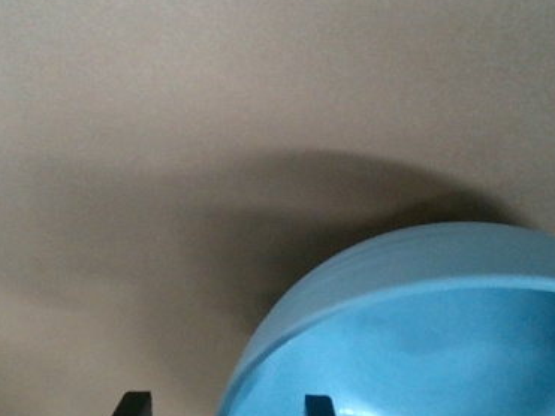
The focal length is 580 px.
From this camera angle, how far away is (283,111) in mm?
160

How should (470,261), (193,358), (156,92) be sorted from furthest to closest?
(193,358), (156,92), (470,261)

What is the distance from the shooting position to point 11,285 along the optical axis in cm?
20.4

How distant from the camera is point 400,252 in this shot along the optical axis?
132 mm

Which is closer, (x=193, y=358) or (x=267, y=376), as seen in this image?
(x=267, y=376)

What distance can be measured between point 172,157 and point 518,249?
0.319ft

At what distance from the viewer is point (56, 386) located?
0.761 ft

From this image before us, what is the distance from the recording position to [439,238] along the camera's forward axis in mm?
134

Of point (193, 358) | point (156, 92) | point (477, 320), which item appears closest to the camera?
point (156, 92)

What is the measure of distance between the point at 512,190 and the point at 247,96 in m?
0.080

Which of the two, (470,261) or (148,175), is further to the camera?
(148,175)

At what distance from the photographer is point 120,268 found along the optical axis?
7.70 inches

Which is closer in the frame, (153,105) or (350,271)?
(350,271)

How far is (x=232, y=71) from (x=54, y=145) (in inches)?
2.36

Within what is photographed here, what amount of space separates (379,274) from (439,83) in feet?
0.188

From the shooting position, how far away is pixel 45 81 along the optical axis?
16.1 centimetres

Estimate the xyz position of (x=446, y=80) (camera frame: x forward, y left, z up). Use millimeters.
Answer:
(152, -44, 33)

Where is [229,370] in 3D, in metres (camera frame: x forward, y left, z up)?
(0.217, 0.018, -0.062)

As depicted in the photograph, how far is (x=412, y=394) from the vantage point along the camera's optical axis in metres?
0.202

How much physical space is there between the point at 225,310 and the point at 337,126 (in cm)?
7.9

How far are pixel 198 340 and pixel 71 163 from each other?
79 mm

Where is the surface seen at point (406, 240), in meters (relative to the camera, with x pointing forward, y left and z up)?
(0.138, -0.030, -0.008)

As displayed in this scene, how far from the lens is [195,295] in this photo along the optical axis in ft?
0.652
